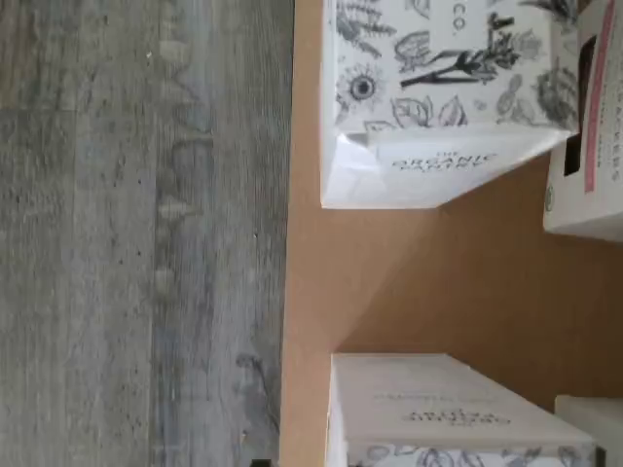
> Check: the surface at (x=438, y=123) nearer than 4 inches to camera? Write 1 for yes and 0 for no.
0
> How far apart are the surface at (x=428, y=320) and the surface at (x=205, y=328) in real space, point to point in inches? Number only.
6.1
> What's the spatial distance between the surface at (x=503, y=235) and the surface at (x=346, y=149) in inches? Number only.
7.6
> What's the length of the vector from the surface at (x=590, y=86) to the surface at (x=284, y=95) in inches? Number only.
7.9
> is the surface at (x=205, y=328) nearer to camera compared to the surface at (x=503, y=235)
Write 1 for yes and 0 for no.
0
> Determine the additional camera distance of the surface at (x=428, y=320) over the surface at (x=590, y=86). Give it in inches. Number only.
1.7
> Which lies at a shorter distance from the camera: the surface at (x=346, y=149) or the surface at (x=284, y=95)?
surface at (x=346, y=149)
